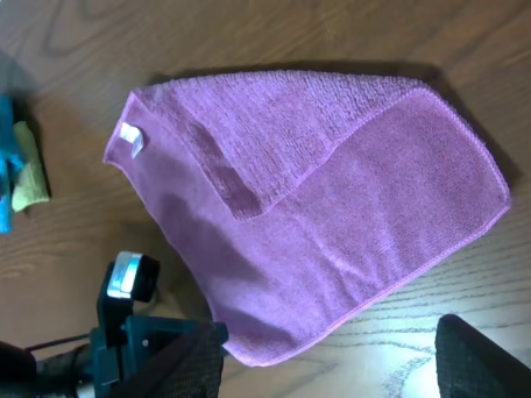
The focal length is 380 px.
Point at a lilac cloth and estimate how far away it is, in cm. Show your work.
Location: (317, 180)
Endpoints: (242, 73), (385, 294)
Apparent span = √((385 − 242)² + (294 − 73)²) = 263 px
Actual span ≈ 21.1 cm
Distance = focal length × actual span / apparent span = 380 × 21.1 / 263 = 30.5 cm
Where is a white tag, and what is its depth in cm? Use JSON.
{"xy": [131, 134], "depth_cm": 39.5}
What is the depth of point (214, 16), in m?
0.331
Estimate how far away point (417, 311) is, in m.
0.282
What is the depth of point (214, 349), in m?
0.092
